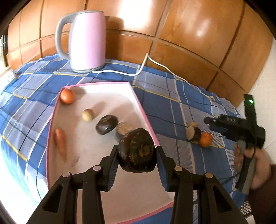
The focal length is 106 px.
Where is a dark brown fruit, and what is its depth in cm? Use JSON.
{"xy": [136, 152], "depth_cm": 9.6}
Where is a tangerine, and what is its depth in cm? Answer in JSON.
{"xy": [205, 140], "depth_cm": 22.9}
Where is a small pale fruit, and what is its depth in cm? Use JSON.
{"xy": [88, 114], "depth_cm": 19.7}
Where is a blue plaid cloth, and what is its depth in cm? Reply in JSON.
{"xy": [164, 86], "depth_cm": 39.3}
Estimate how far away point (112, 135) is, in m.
0.202
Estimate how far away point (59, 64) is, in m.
0.364
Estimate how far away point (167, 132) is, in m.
0.249
